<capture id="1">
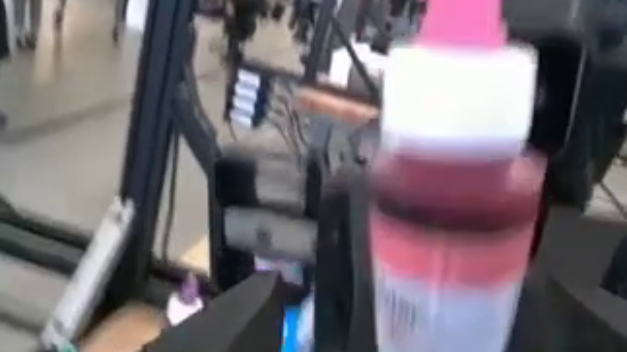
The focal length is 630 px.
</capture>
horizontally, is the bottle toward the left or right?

Right.

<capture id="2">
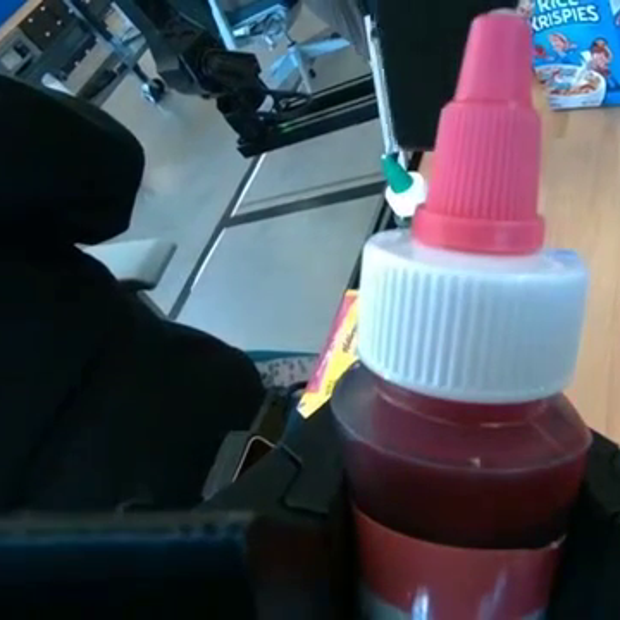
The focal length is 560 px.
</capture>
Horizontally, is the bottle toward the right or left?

Right.

